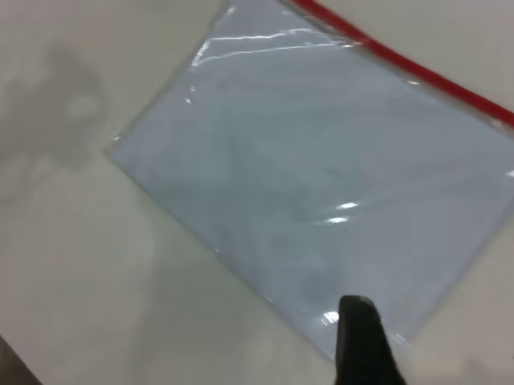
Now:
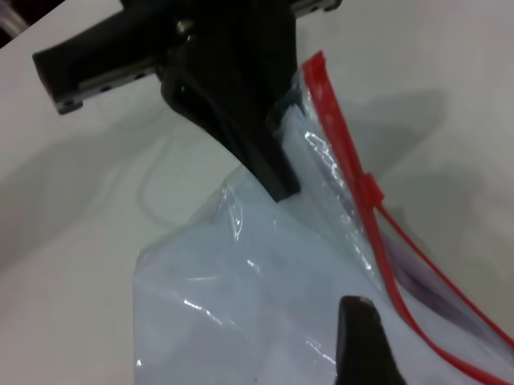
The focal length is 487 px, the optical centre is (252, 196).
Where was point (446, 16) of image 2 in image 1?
out of view
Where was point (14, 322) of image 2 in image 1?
[32, 208]
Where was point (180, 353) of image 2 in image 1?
[169, 168]
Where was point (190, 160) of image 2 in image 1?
[121, 65]
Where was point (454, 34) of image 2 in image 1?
out of view
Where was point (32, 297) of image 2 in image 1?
[39, 189]
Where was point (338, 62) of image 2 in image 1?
out of view
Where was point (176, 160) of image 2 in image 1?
[110, 69]
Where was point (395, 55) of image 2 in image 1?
out of view
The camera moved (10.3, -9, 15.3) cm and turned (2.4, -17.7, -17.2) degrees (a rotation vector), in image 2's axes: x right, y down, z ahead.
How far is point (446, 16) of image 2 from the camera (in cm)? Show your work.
Same point in image 1: out of view, so can't triangulate
Depth by eye: about 30.4 cm
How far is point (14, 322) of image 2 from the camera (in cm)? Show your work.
Same point in image 1: (32, 208)
Lens distortion: small
Corrected for the turn = (32, 208) rotated by (-2.4, 17.7, 17.2) degrees = (196, 188)
Parallax in x = 196 - 14 = 182 px
Pixels from centre = 196 - 252 = -56 px
Depth = (focal length * move right - pixels from centre * move ahead) / parallax = (487 * 10.3 - (-56) * 15.3) / 182 = (5016.1 - (-856.8)) / 182 = 5872.9 / 182 = 32.3 cm
